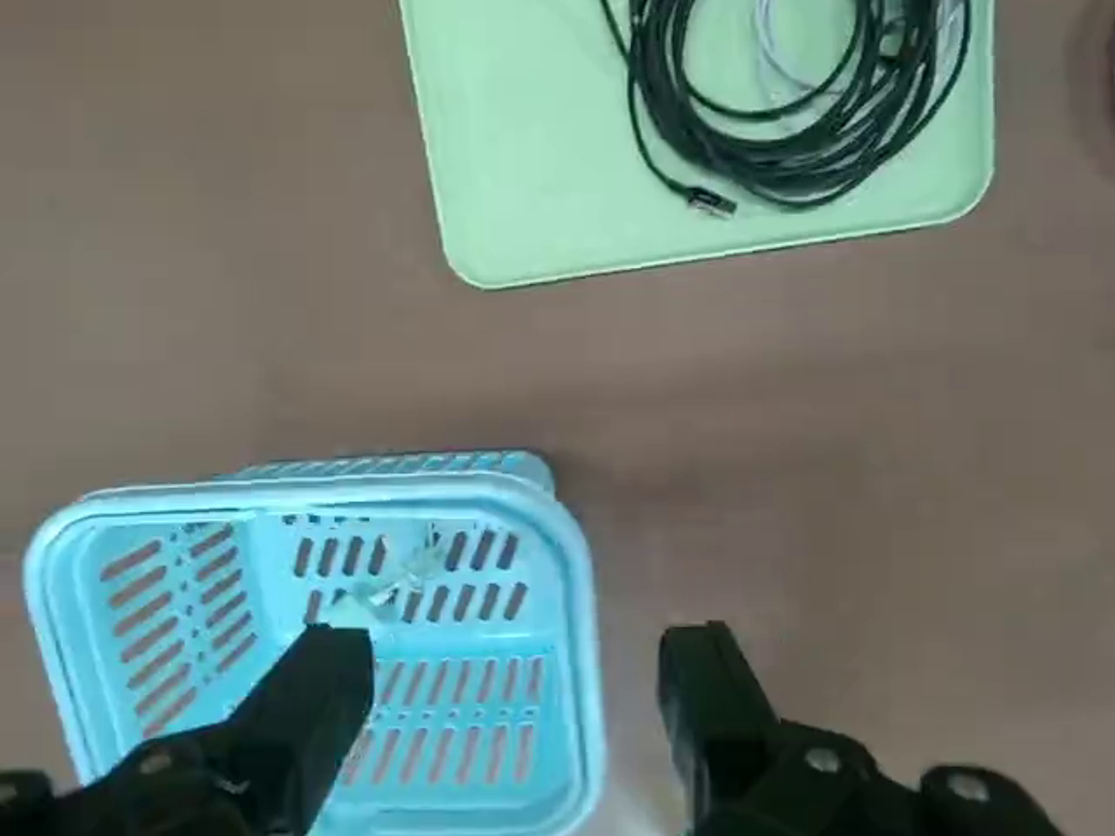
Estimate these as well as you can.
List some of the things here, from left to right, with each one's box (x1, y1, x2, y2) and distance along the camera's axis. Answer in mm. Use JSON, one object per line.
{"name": "blue plastic basket", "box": [24, 453, 606, 836], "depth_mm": 458}
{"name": "clear plastic piece", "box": [326, 531, 448, 637], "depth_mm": 558}
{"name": "light green tray", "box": [401, 0, 993, 289], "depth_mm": 477}
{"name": "black coiled cable", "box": [601, 0, 972, 214], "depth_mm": 437}

